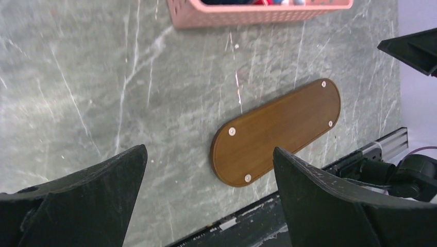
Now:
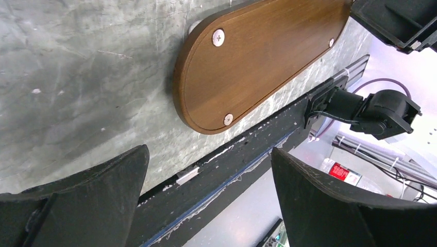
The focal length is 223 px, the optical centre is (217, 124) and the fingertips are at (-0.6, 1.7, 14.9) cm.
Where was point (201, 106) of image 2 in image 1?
[227, 168]
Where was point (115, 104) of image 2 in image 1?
[182, 169]
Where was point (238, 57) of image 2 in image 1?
[247, 140]
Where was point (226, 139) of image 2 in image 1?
[255, 198]
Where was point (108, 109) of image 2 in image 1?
[179, 171]
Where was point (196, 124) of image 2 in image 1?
[225, 179]
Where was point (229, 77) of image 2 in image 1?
[243, 151]
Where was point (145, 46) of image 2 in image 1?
[196, 139]
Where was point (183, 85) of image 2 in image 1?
[214, 156]
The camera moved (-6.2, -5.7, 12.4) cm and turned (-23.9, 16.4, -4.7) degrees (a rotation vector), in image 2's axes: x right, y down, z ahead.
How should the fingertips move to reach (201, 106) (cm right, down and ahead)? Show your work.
Same point in image 1: (227, 168)
Lens distortion: small
Without the rotation = (227, 168) rotated by (23.9, -16.4, 4.7) degrees = (161, 71)
Parallax in x = 161 − 201 = -40 px
Pixels from centre = 161 − 217 = -56 px
Depth = (focal length × move right − pixels from centre × move ahead) / parallax = (223 × (-6.2) − (-56) × 12.4) / (-40) = (-1382.6 − (-694.4)) / (-40) = -688.2 / (-40) = 17.2 cm
Right of the camera = (x − centre x) × depth / focal length = (201 − 217) × 17.2 / 223 = -1.2 cm
Down from the camera = (y − centre y) × depth / focal length = (106 − 124) × 17.2 / 223 = -1.4 cm
From the fingertips = (right, down, depth) − fingertips = (-1.2, -1.4, 17.2) − (-0.6, 1.7, 14.9) = (-0.6, -3.1, 2.3) cm
Between the fingers? no
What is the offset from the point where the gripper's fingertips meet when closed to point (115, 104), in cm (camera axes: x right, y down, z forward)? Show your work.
Same point in image 1: (182, 169)
Lens distortion: small
Without the rotation = (182, 169) rotated by (23.9, -16.4, 4.7) degrees = (110, 68)
Parallax in y = 68 − 104 = -36 px
Pixels from centre = 68 − 124 = -56 px
Depth = (focal length × move down − pixels from centre × move ahead) / parallax = (223 × (-5.7) − (-56) × 12.4) / (-36) = (-1271.1 − (-694.4)) / (-36) = -576.7 / (-36) = 16.0 cm
Right of the camera = (x − centre x) × depth / focal length = (115 − 217) × 16.0 / 223 = -7.3 cm
Down from the camera = (y − centre y) × depth / focal length = (104 − 124) × 16.0 / 223 = -1.4 cm
From the fingertips = (right, down, depth) − fingertips = (-7.3, -1.4, 16.0) − (-0.6, 1.7, 14.9) = (-6.7, -3.1, 1.1) cm
Between the fingers? no
